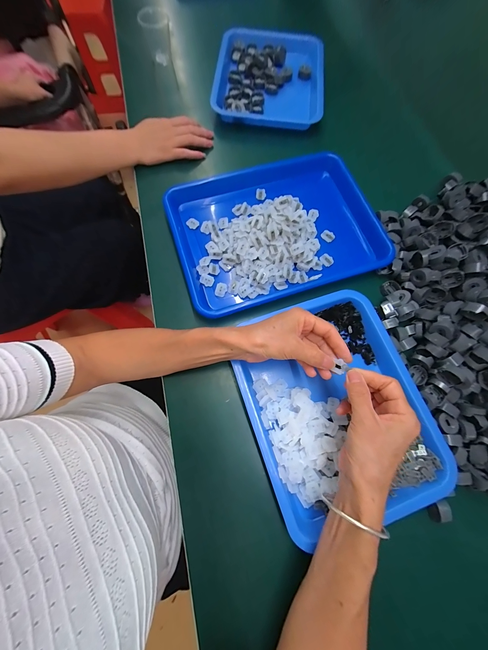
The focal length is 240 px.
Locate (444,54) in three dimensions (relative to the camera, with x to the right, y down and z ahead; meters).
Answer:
(0.608, -0.820, 0.724)

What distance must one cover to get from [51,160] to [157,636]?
1338 millimetres

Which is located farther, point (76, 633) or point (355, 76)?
point (355, 76)

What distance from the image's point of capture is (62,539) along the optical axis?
0.616 feet

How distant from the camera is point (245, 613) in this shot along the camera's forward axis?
0.26 m

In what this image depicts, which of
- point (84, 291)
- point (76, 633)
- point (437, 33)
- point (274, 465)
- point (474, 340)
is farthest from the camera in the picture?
point (437, 33)

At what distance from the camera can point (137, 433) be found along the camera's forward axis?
14.77 inches

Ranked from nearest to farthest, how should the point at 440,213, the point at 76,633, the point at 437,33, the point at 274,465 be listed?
the point at 76,633 → the point at 274,465 → the point at 440,213 → the point at 437,33

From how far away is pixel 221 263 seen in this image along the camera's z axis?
38.5 cm

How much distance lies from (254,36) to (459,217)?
22.90 inches

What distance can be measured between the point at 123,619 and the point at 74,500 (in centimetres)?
9.7

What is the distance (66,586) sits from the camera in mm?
172

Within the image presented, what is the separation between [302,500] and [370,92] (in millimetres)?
1207

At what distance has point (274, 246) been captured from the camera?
37.7 cm

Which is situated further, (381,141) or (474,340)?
(381,141)

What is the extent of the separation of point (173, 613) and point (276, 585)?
3.034 ft

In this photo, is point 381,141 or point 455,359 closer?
point 455,359

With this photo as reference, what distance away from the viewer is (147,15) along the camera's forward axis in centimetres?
47.2

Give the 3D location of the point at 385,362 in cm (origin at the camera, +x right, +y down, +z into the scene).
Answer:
(20.6, 5.4, 34.6)

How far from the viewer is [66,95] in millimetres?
652

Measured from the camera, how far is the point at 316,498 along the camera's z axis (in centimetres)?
29.0

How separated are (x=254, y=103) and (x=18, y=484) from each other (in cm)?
67.5

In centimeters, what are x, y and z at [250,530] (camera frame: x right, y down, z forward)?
(0.8, 26.0, 30.2)
